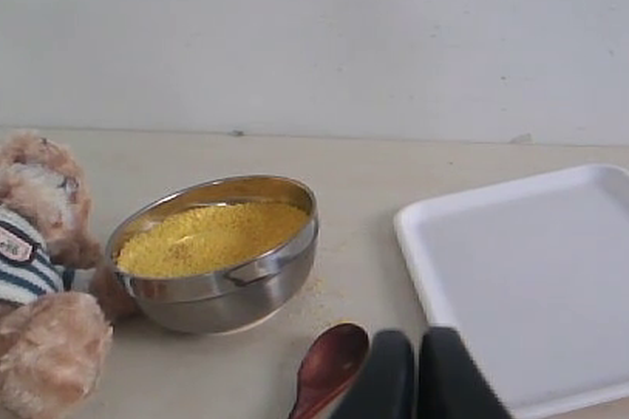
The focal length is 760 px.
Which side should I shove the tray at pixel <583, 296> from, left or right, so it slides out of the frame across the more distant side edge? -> right
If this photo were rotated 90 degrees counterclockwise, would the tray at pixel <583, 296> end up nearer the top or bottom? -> top
